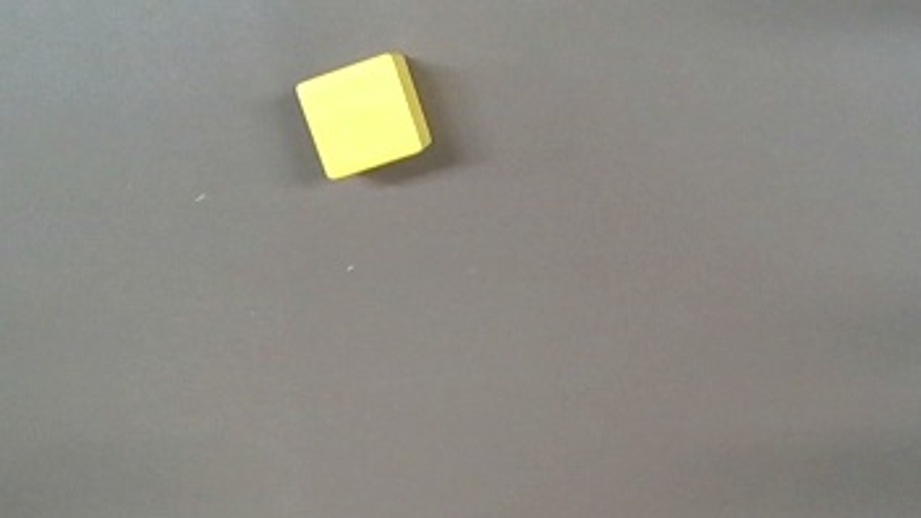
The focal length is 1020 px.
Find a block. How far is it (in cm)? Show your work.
Position in the image: (364, 119)
Opposite edges: (308, 136), (420, 98)
Size in the image = √((420 − 308)² + (136 − 98)²) = 118 px
Physical size ≈ 5.8 cm
Depth = focal length × physical size ÷ size in the image = 1020 × 5.8 ÷ 118 = 50.1 cm
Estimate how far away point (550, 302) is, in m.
0.557
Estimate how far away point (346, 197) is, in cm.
54.9
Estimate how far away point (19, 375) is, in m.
0.586
